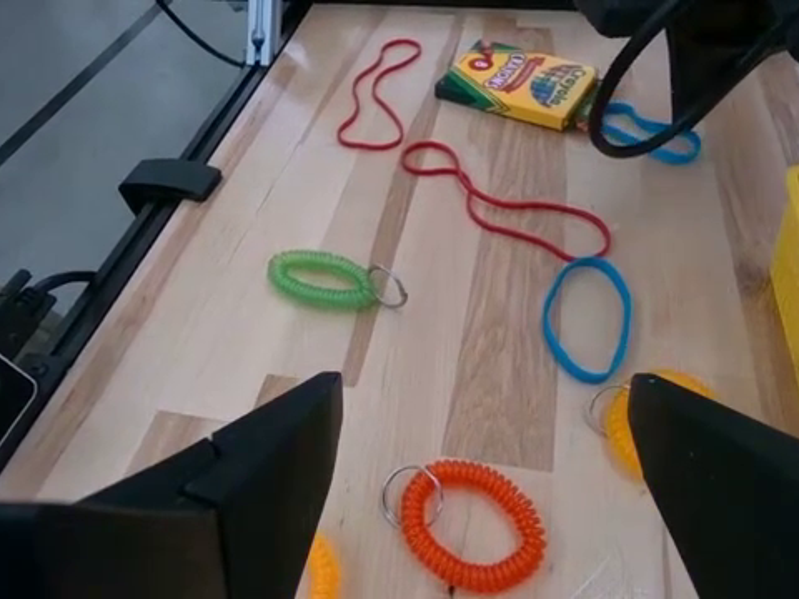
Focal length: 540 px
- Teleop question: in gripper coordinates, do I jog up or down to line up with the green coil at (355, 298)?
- In the tool frame, the vertical direction toward the green coil at (355, 298) is down.
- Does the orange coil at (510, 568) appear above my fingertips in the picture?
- No.
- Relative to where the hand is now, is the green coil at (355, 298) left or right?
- Left, as far as I can tell.
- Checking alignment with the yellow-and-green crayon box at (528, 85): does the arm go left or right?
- Going by the photo, right.
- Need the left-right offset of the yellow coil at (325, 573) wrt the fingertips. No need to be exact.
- About 5 cm to the left, I think.
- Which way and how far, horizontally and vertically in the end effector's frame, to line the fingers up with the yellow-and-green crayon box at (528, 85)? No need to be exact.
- Shift 5 cm to the right and 6 cm up.
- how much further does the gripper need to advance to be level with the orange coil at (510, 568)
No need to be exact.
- Roughly 5 cm.
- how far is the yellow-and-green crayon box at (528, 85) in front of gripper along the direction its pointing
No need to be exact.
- Roughly 30 cm.
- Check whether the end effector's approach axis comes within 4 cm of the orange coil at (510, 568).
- no
